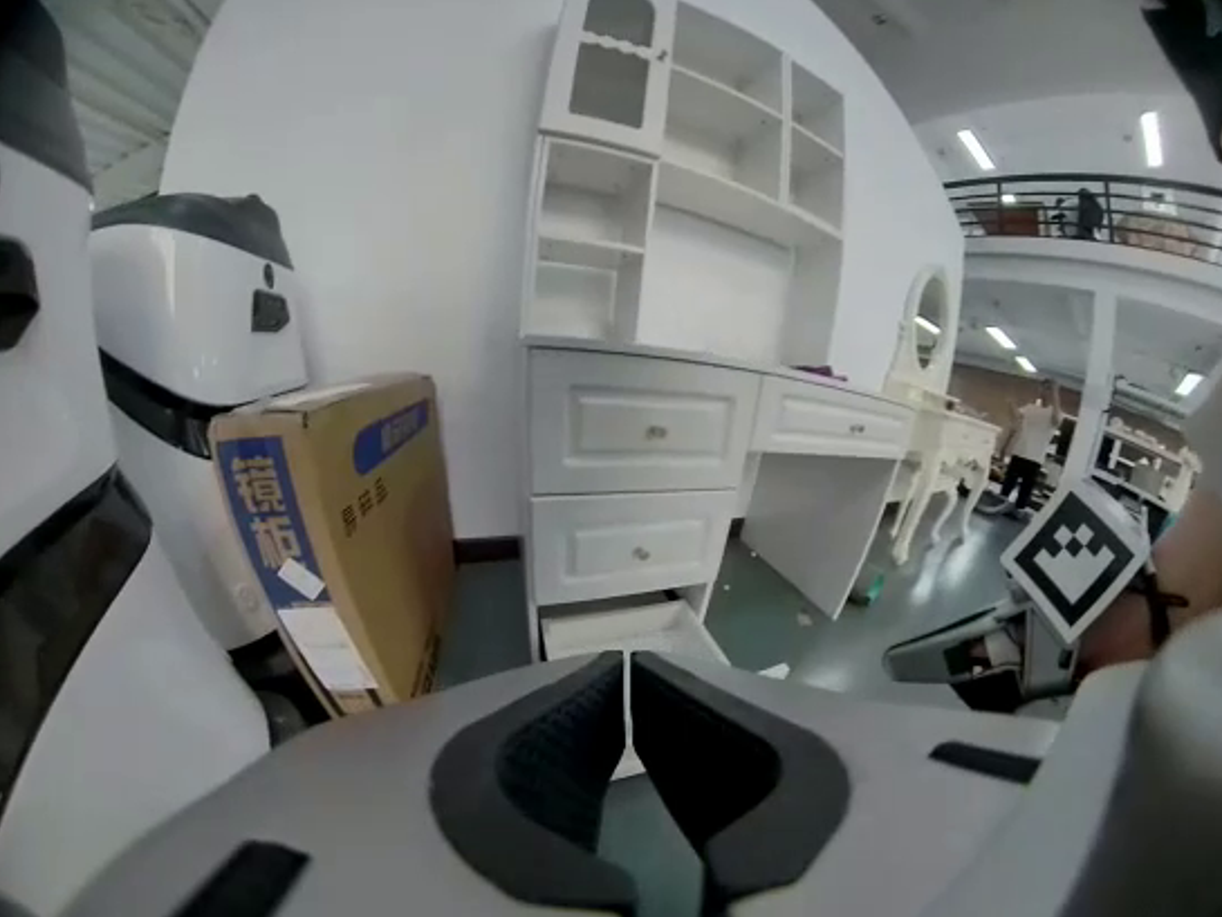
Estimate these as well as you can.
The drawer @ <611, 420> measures 20.4 cm across.
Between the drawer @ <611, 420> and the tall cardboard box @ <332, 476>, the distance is 39.1 cm.
